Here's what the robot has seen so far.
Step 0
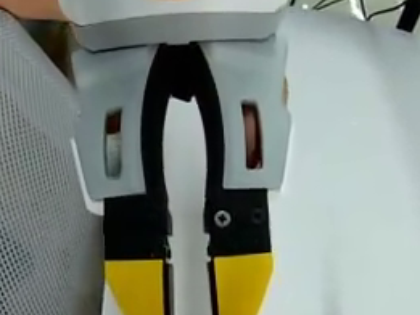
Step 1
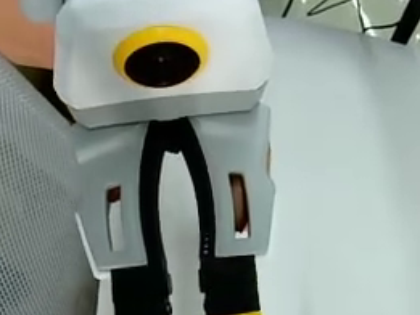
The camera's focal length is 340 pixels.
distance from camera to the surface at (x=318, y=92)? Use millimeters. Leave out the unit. 406
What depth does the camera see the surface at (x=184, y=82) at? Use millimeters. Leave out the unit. 115
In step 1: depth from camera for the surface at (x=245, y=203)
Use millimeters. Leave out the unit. 138
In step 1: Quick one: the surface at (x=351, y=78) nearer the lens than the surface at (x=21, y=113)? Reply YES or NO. NO
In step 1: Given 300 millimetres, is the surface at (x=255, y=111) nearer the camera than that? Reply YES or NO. YES
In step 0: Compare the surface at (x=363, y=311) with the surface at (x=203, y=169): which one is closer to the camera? surface at (x=363, y=311)
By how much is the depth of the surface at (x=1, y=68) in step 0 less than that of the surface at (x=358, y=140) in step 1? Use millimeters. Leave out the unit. 169
